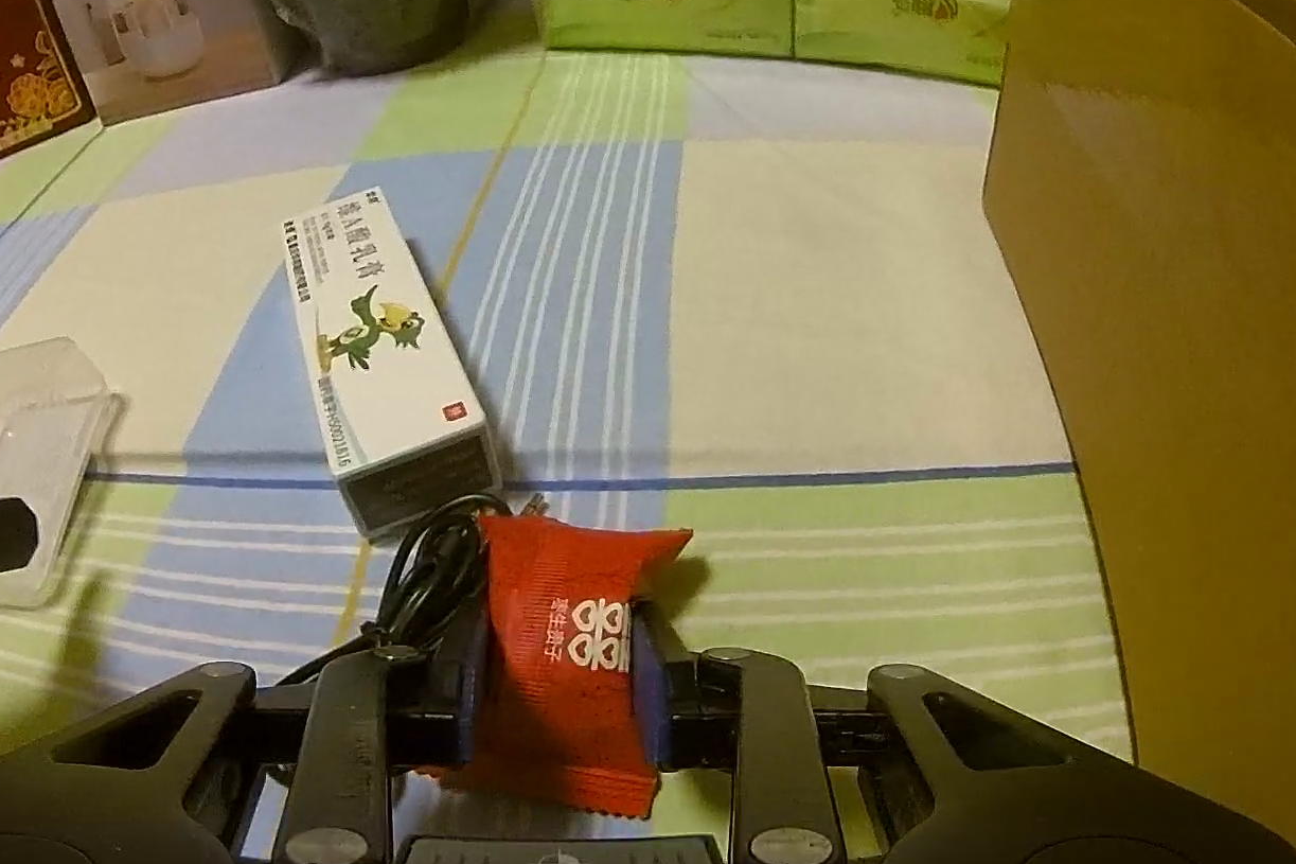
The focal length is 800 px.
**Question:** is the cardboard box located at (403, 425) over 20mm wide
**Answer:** yep

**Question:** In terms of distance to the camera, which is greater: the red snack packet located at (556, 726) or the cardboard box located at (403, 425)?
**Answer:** Farther: the cardboard box

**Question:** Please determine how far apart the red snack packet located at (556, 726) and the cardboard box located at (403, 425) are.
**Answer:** Around 3.2in.

